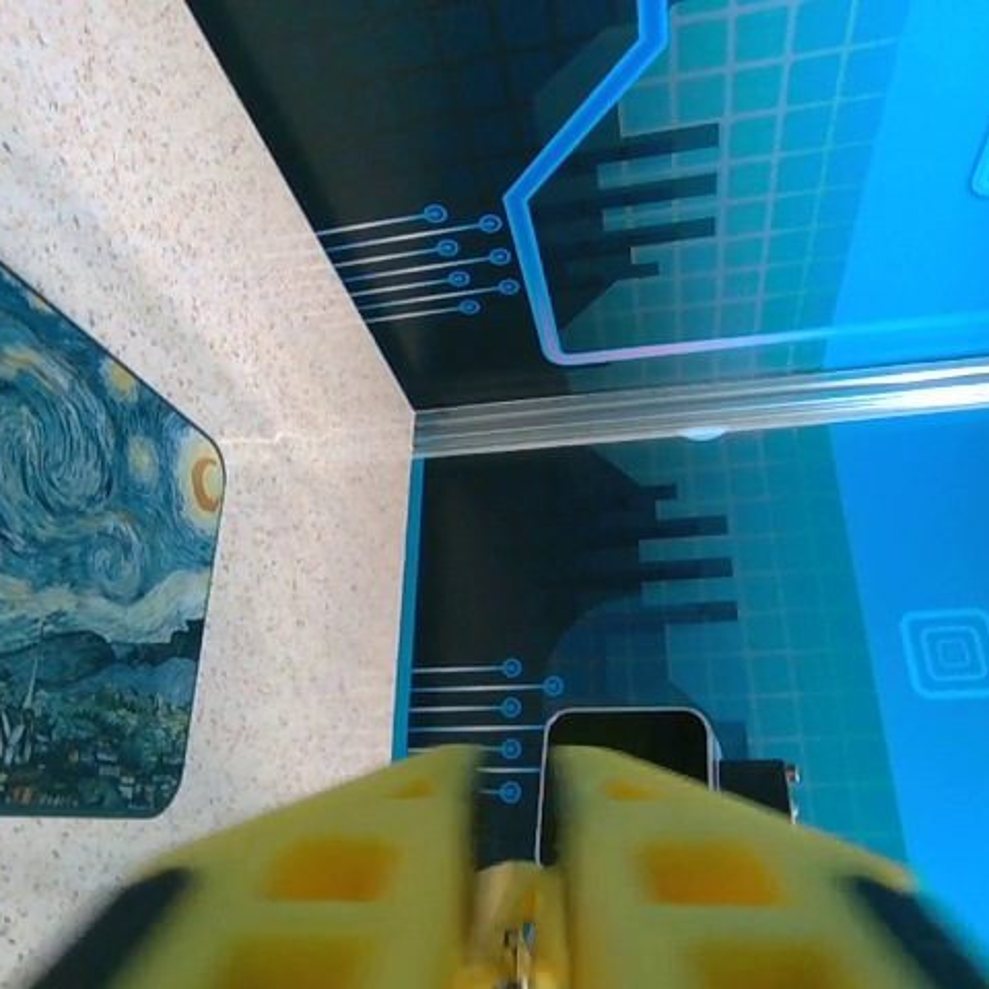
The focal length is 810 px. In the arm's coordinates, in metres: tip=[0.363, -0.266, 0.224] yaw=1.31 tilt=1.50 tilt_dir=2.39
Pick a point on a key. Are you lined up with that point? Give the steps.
Key: at (520, 952)
Spot straight below the gripper: left of the image
Offset right in the image ≈ 0.011 m
Offset up in the image ≈ -0.016 m
Image right, in the arm's axes = (cos(yaw), sin(yaw)) = (cos(1.31), sin(1.31)) = (0.258, 0.966)
Image up, in the arm's axes = (-sin(yaw), cos(yaw)) = (-0.966, 0.258)
Move = offset right × image right + offset up × image up = 0.011 × (0.258, 0.966) + (-0.016) × (-0.966, 0.258) = (0.018, 0.006) m
Goal = tip + move = (0.363, -0.266) + (0.018, 0.006) = (0.381, -0.260) m
Distance to move = √(0.018² + 0.006²) = 0.019 m
Lined up (within 0.02 m)? 0.019 < 0.02, so yes
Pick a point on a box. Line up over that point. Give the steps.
Box: at (13, 536)
Spot straight below the gripper: left of the image
Offset right in the image ≈ 0.049 m
Offset up in the image ≈ 0.076 m
Image right, in the arm's axes = (cos(yaw), sin(yaw)) = (cos(1.31), sin(1.31)) = (0.258, 0.966)
Image up, in the arm's axes = (-sin(yaw), cos(yaw)) = (-0.966, 0.258)
Move = offset right × image right + offset up × image up = 0.049 × (0.258, 0.966) + 0.076 × (-0.966, 0.258) = (-0.061, 0.067) m
Goal = tip + move = (0.363, -0.266) + (-0.061, 0.067) = (0.302, -0.199) m
Distance to move = √((-0.061)² + 0.067²) = 0.091 m
Lined up before the move (within 0.02 m)? 0.091 ≥ 0.02, so no
